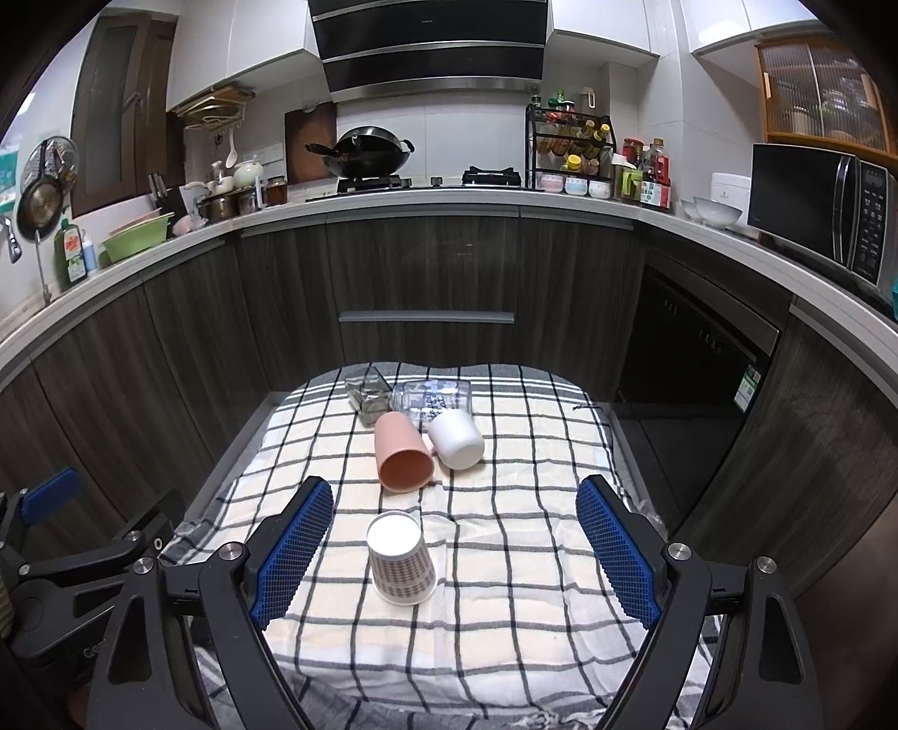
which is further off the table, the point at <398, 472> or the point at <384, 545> the point at <384, 545>
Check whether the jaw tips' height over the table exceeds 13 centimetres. yep
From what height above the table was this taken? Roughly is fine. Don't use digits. thirty-six centimetres
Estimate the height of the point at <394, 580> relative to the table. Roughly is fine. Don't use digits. five centimetres
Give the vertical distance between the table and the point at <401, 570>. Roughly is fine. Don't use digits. seven centimetres
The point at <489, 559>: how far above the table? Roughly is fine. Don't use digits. zero centimetres
